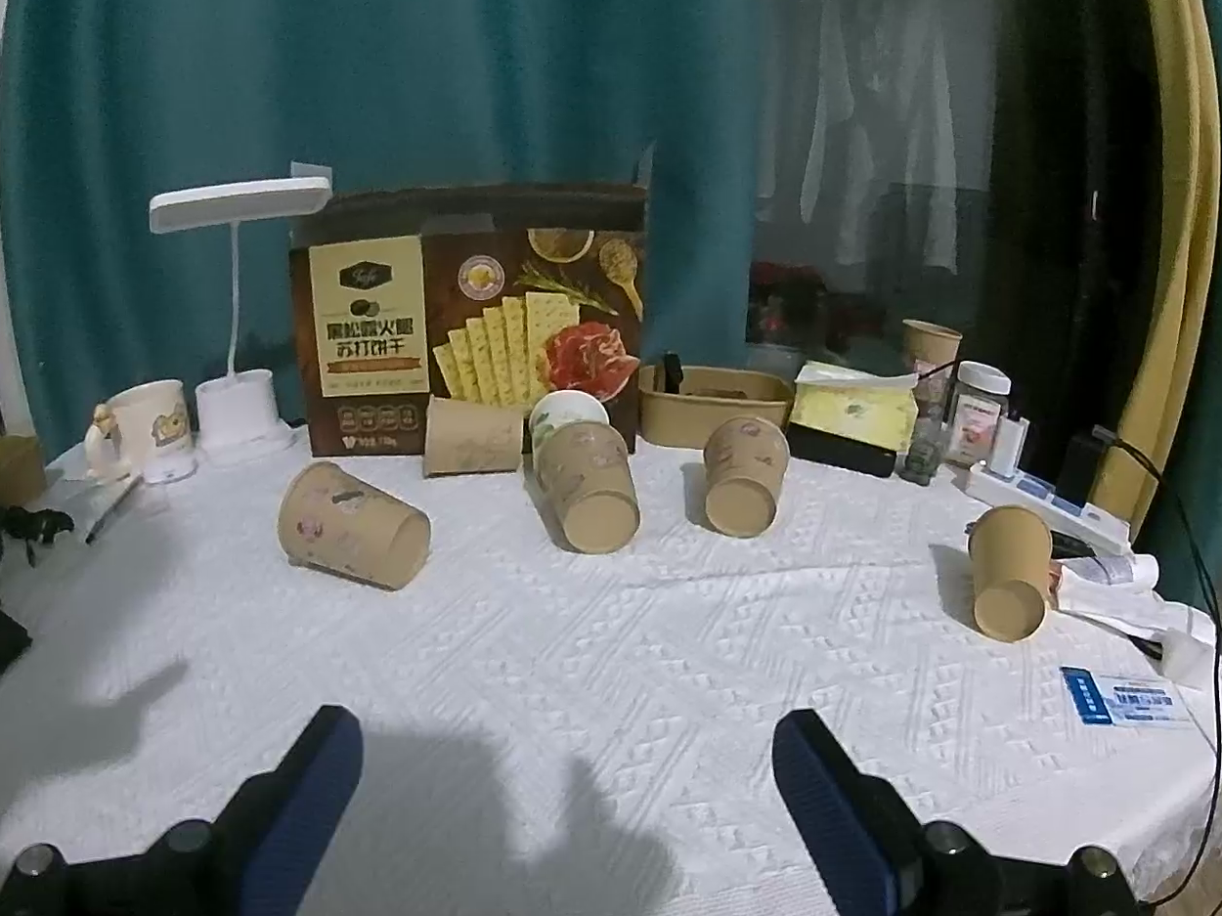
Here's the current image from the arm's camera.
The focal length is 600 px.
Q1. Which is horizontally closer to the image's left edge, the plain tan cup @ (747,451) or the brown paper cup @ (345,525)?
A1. The brown paper cup

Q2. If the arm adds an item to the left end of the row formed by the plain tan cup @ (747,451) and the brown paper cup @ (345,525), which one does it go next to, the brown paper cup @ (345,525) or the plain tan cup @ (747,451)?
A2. The brown paper cup

